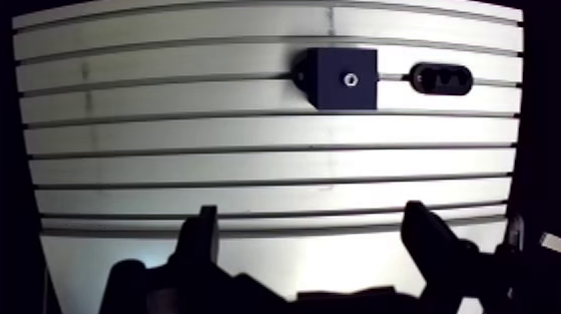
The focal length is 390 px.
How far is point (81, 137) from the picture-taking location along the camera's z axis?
509 mm

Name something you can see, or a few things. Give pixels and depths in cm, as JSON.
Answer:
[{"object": "low black holder", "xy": [441, 79], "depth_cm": 49.6}, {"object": "dark blue block", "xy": [345, 79], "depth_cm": 44.4}, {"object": "slotted table", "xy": [173, 136], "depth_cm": 52.0}]

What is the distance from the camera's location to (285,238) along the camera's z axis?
563 mm

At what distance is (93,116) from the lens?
50.2 cm

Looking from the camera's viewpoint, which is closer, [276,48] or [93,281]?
[276,48]

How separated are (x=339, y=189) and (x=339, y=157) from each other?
1.90 inches

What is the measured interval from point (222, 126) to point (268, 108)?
0.067 meters

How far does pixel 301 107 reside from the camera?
1.717 ft

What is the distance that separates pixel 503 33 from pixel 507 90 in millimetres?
91

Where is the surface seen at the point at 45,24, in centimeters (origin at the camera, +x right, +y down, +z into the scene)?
(-34.1, -20.0, 46.5)

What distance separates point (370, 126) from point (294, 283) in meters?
0.267

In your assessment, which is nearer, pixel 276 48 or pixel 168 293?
pixel 168 293

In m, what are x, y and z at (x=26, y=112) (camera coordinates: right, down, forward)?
(-0.383, -0.071, 0.489)

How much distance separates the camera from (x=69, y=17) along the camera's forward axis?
1.513ft

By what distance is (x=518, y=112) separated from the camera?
548 millimetres

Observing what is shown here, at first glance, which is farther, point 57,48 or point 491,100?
point 491,100

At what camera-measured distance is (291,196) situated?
0.555 metres

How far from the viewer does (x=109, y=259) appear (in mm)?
548
